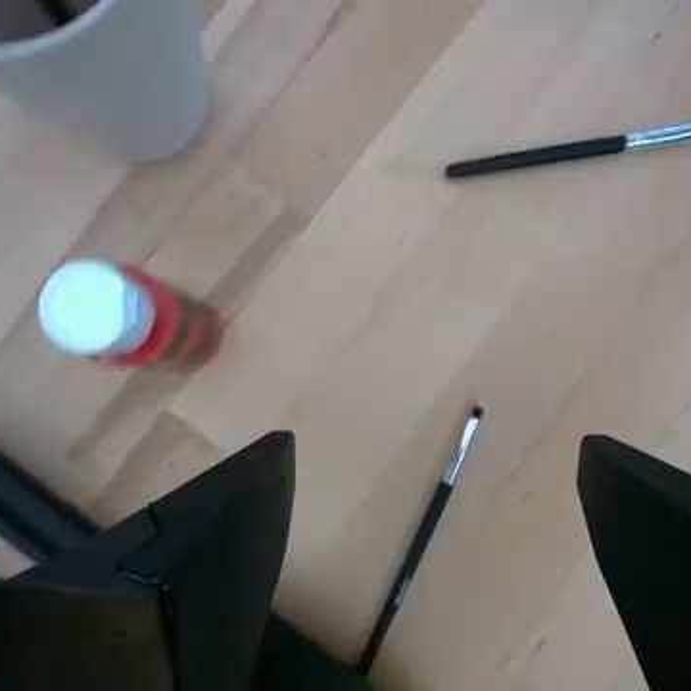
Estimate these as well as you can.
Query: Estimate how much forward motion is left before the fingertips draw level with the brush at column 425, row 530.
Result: Estimated 13.5 cm.
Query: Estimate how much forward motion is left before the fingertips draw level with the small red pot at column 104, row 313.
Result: Estimated 7.5 cm.
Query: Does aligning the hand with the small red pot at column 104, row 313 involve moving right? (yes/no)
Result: No.
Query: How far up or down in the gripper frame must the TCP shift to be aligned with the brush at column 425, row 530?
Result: Move the gripper 11.2 cm down.
